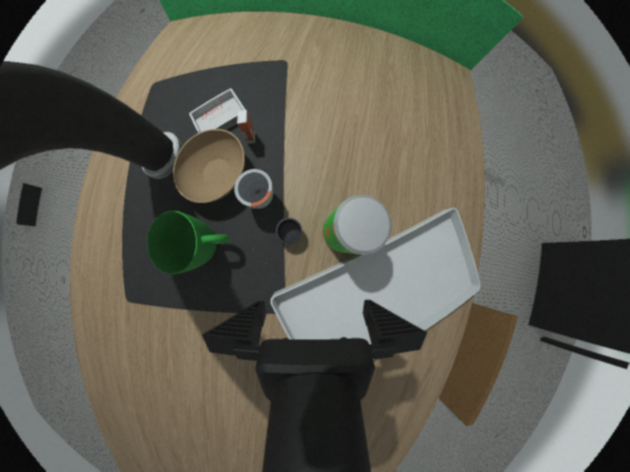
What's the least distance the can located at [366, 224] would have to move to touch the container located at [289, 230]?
Approximately 32 mm
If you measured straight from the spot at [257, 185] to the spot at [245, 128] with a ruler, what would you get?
Approximately 92 mm
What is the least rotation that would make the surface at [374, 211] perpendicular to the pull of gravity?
Approximately 0 deg
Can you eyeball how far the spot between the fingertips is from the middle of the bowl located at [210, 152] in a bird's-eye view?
Approximately 233 mm
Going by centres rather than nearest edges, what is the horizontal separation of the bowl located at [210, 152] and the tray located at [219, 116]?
Approximately 114 mm
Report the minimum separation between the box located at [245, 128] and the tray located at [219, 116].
Approximately 31 mm
